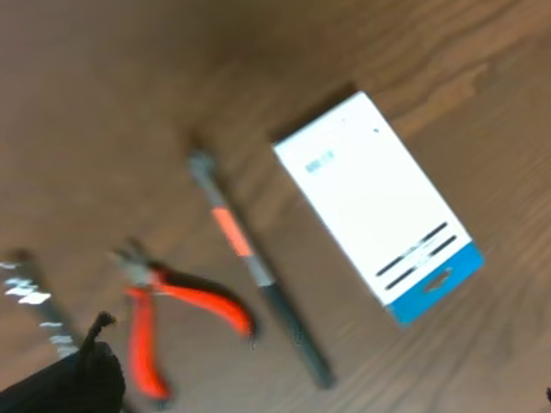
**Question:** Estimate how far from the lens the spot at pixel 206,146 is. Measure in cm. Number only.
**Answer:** 33.3

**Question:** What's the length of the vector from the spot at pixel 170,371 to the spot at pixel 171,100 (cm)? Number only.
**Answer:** 18.8

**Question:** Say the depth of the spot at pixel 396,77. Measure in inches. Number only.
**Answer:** 13.4

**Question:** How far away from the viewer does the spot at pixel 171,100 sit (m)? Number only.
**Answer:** 0.338

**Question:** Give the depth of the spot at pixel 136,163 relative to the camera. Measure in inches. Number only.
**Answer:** 13.1

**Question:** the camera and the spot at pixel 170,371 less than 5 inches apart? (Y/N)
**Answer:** N

